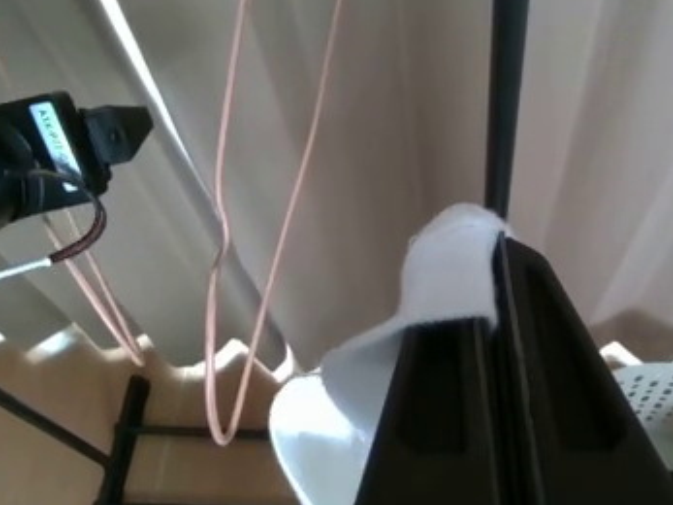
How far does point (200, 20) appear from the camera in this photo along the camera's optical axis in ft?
2.356

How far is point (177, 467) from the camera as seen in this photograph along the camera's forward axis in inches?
55.62

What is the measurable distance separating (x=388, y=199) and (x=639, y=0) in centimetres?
43.8

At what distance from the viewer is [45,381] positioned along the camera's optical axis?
1.591 metres

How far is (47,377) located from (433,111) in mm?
1230

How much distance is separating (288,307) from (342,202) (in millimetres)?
345

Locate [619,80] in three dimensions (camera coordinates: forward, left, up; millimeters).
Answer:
(709, -334, 204)

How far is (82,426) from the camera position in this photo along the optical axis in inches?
59.30

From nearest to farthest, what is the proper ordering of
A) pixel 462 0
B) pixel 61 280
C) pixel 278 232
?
pixel 462 0, pixel 278 232, pixel 61 280

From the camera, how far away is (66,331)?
1.627 meters

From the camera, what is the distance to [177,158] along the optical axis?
0.908 metres

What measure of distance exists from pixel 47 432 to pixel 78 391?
0.365 metres

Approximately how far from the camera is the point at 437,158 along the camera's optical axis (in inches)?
33.72

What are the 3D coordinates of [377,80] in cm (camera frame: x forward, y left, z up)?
(75.3, -5.1, 20.2)

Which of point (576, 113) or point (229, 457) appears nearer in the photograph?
point (576, 113)

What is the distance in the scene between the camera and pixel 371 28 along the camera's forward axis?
690 mm

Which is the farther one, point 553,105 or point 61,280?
point 61,280

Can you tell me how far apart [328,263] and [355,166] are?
0.981ft

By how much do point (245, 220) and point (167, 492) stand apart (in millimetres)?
712

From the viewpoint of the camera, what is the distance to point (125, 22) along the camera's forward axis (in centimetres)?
73.3

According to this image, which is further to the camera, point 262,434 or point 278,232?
point 262,434

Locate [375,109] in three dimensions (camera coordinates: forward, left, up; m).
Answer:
(0.793, -0.052, 0.176)

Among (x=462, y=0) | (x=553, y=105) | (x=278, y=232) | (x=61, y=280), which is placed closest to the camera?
(x=462, y=0)
